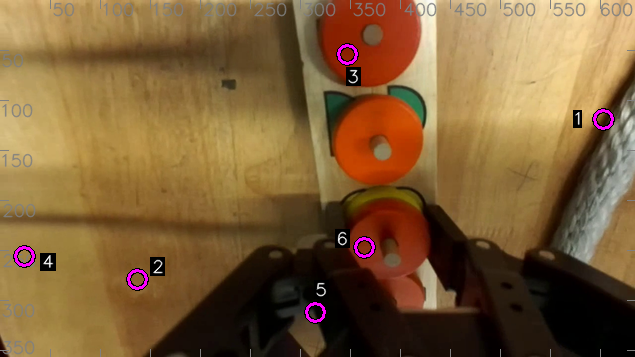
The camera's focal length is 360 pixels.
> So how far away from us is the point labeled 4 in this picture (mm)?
197 mm.
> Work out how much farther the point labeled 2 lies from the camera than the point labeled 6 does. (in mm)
52 mm.
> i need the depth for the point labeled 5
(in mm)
123 mm.
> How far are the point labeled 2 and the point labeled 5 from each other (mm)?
126 mm.
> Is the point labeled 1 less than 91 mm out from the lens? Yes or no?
No.
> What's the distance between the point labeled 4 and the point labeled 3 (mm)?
202 mm.
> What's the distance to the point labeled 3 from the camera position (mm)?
126 mm.
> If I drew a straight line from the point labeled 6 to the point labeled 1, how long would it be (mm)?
122 mm.
